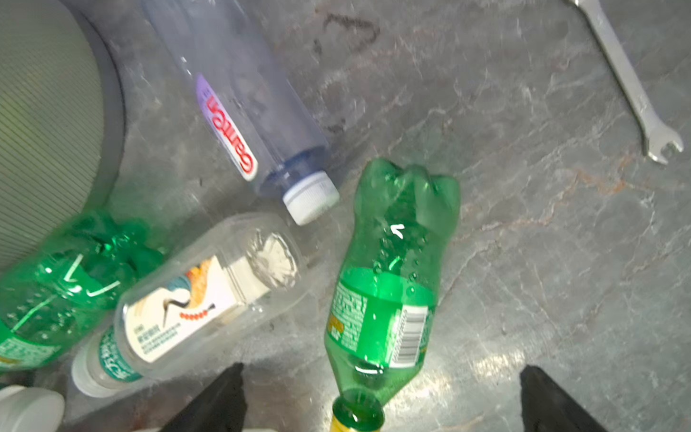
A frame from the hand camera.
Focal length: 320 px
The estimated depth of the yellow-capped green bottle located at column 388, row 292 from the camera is 16.9 centimetres.
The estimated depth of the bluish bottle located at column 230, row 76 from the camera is 19.3 centimetres.
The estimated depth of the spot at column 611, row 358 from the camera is 19.6 centimetres.
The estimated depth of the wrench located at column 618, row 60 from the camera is 18.9 centimetres.
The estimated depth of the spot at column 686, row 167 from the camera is 18.3 centimetres.
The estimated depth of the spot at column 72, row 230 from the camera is 22.3 centimetres.
